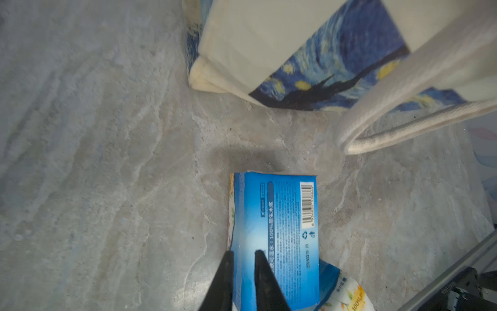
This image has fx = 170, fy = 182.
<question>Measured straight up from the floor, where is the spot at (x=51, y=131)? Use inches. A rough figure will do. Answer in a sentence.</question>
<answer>Its height is 0 inches.</answer>
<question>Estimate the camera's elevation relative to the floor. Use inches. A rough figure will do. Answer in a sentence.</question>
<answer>It's 9 inches up.</answer>
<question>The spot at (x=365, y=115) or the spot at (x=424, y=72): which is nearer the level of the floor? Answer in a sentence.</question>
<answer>It's the spot at (x=365, y=115).</answer>
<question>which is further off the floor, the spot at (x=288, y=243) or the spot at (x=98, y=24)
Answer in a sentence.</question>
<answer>It's the spot at (x=288, y=243).</answer>
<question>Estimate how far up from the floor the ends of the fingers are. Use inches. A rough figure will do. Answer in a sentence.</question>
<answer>I'd estimate 5 inches.</answer>
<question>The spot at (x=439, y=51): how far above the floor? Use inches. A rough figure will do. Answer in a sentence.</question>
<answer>Its height is 7 inches.</answer>
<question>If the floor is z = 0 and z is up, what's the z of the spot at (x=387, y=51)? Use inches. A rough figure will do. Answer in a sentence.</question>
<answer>Its height is 7 inches.</answer>
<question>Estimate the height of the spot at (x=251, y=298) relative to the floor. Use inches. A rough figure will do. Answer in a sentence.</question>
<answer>It's 3 inches up.</answer>
